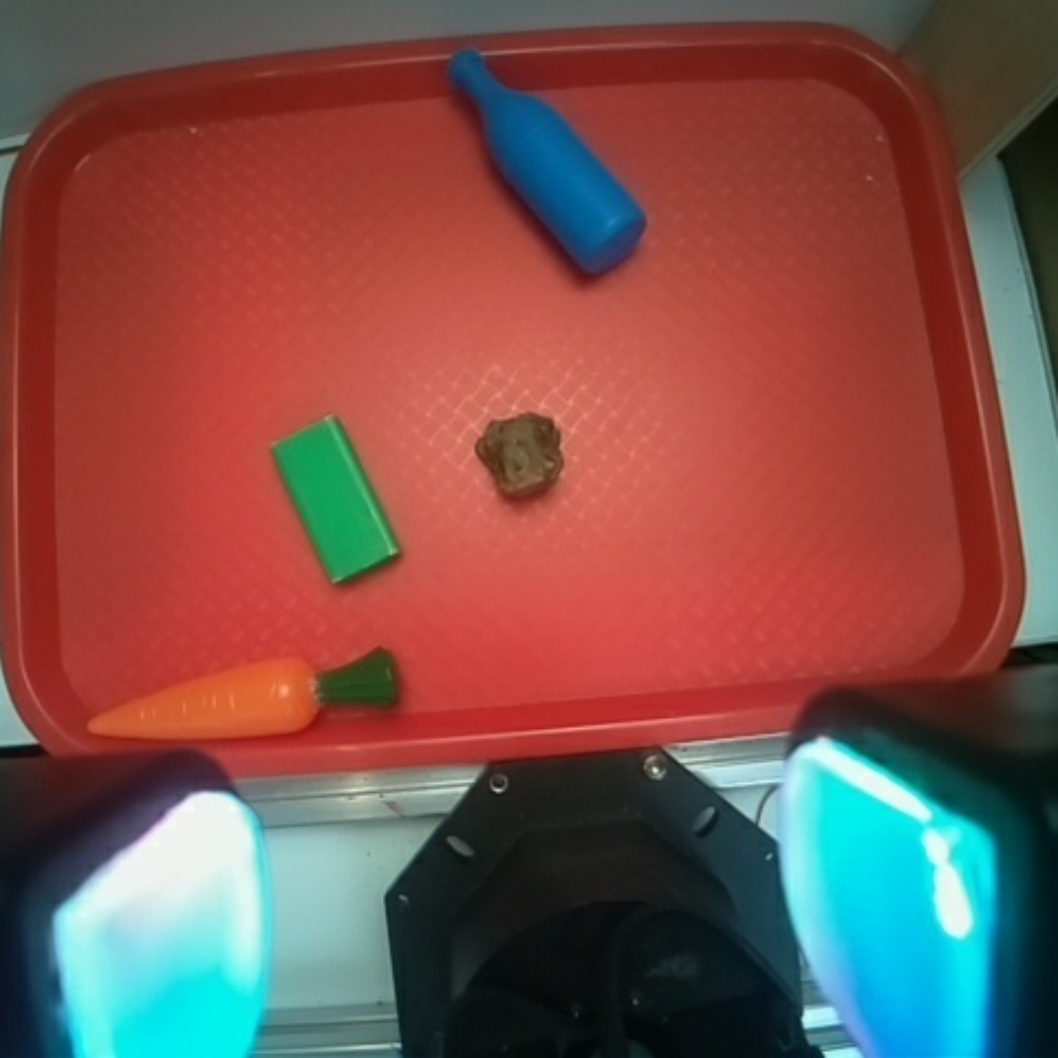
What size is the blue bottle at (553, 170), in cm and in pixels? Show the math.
Physical span ≈ 11.8 cm
Opposite edges: (456, 54), (626, 257)
Apparent span = √((626 − 456)² + (257 − 54)²) = 265 px
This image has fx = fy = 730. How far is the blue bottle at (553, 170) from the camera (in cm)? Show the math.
Distance from the camera = focal length × physical span / apparent span = 730 × 11.8 / 265 = 32.5 cm
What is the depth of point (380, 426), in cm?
31.6
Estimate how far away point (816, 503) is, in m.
0.313
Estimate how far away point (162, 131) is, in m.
0.325
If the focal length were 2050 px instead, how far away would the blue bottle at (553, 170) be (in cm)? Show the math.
Distance from the camera = focal length × physical span / apparent span = 2050 × 11.8 / 265 = 91.3 cm
